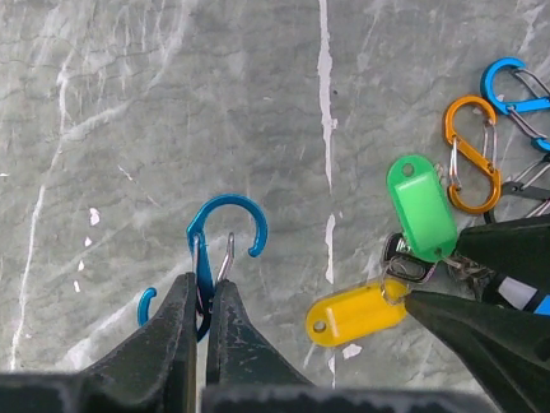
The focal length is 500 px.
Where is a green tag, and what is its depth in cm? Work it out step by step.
Position in the image: (422, 207)
Edge pixels: (405, 156), (439, 260)
Size in pixels = √((439 - 405)² + (260 - 156)²) = 109 px
Real size ≈ 4.8 cm
Depth = focal length × real size / size in pixels = 500 × 4.8 / 109 = 22.0 cm
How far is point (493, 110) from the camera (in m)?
0.21
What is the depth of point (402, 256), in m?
0.22
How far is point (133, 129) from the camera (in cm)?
20.6
